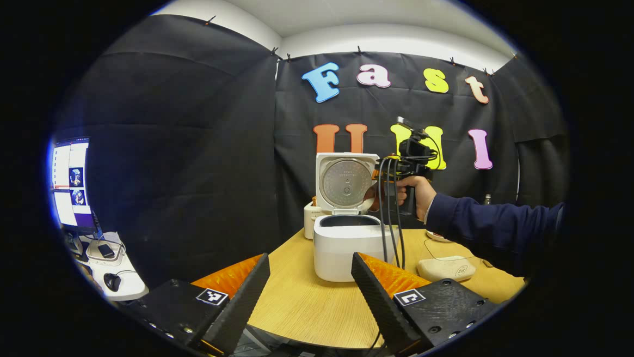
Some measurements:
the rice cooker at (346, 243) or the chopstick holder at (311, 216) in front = rice cooker
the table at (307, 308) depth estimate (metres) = 0.28
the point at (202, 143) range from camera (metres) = 0.63
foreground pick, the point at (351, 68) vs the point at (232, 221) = point at (232, 221)
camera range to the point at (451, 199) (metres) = 0.25
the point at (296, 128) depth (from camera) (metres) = 1.02
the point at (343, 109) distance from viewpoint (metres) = 0.98
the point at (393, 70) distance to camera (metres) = 0.87
